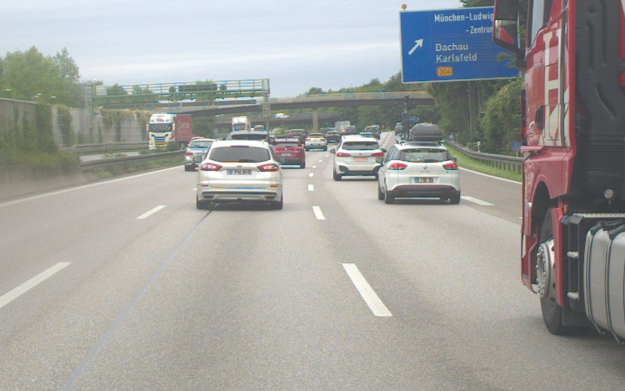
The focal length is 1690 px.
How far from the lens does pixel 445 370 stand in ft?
36.3

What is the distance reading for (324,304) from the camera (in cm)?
1546

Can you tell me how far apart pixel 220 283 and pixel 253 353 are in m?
5.59

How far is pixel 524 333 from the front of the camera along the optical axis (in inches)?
524

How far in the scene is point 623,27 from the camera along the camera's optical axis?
11329mm

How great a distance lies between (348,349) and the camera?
12.3m

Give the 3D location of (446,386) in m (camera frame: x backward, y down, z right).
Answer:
(-10.54, 1.17, 0.83)

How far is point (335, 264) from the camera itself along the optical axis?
20.5 meters

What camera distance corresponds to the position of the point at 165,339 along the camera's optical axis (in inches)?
500

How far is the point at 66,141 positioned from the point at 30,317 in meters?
39.1

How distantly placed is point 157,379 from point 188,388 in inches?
17.0

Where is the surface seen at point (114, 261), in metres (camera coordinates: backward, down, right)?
(-20.49, 0.79, -2.39)

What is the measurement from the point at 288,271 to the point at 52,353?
24.8 ft

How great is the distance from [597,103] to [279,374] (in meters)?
2.81

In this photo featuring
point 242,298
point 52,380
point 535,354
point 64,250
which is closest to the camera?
point 52,380

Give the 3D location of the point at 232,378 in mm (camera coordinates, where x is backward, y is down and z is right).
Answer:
(-10670, 1145, -503)

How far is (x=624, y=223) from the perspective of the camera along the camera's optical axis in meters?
11.6

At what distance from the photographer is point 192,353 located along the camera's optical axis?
12.0 m

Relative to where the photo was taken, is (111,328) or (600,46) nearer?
(600,46)

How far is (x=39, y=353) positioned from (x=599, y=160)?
13.5 feet

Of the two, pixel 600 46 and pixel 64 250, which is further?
pixel 64 250

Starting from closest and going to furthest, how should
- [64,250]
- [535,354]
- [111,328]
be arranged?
[535,354], [111,328], [64,250]

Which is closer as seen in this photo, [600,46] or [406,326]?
[600,46]
